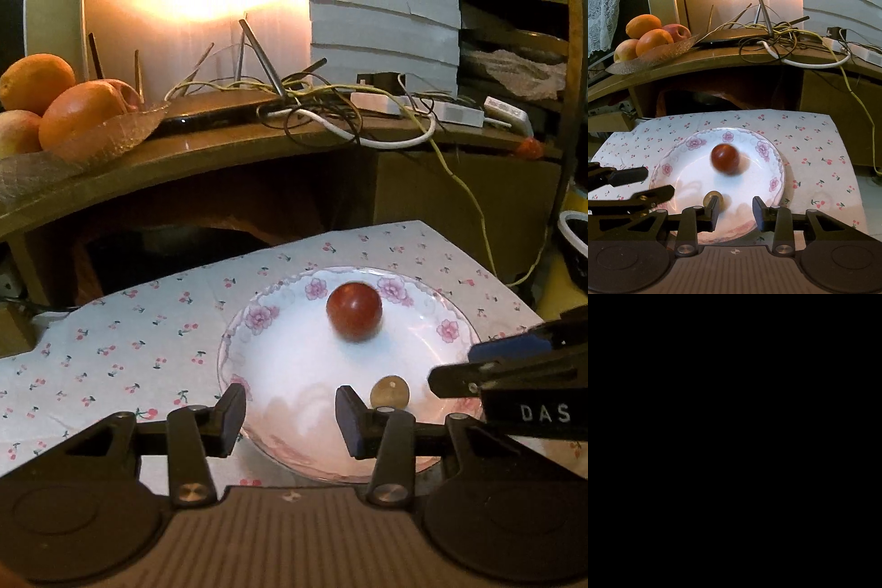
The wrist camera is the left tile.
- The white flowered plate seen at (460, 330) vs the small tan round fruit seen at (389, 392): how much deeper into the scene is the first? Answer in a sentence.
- The camera's distance to the white flowered plate seen at (460, 330) is greater than its distance to the small tan round fruit seen at (389, 392) by 4.2 centimeters.
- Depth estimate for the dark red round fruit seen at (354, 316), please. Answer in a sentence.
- The scene depth at the dark red round fruit seen at (354, 316) is 23.7 centimeters.
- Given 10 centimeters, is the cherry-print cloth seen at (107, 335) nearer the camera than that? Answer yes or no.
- no
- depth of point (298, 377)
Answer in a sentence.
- Point (298, 377) sits 23.4 centimeters from the camera.
